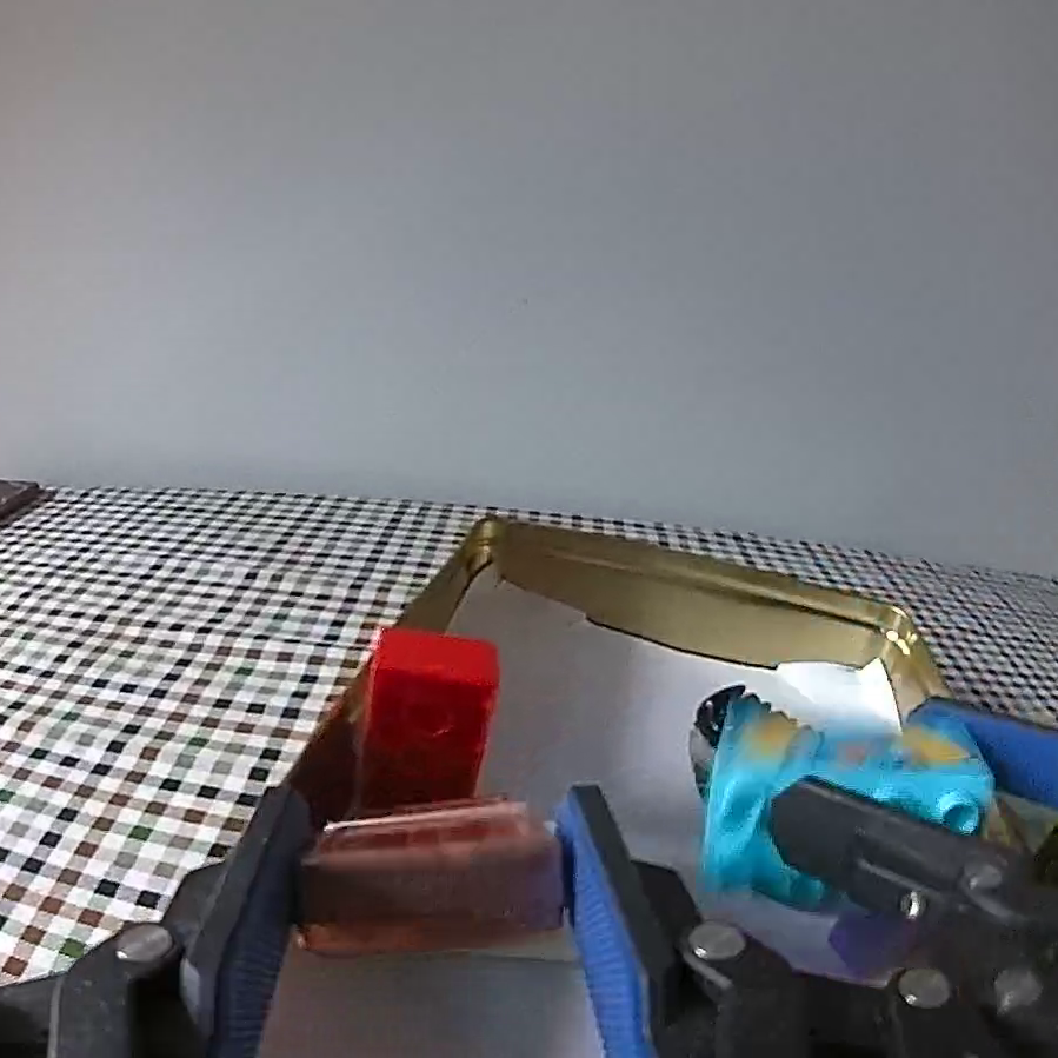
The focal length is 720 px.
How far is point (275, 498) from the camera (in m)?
0.458
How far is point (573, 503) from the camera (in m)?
0.472
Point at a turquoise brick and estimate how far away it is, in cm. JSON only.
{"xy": [739, 816], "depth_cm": 13.6}
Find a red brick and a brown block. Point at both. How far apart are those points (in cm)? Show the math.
Red brick: at (431, 720), depth: about 17.7 cm
Brown block: at (434, 873), depth: about 10.5 cm
Gap across the image: about 1.4 cm
Depth gap = 17.7 - 10.5 = 7.2 cm
Distance = sqrt(gap across the image^2 + depth gap^2) = sqrt(1.4^2 + 7.2^2) = 7.3 cm
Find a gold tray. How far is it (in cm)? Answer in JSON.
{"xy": [687, 591], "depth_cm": 28.9}
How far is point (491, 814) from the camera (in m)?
0.117
